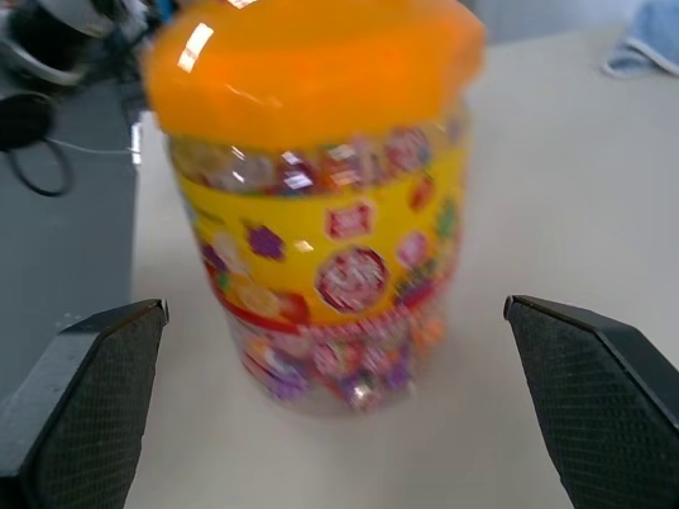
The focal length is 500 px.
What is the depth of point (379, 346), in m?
0.23
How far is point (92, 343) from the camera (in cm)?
7.1
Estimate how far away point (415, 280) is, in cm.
21.5
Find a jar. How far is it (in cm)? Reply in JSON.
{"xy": [324, 236], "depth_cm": 18.4}
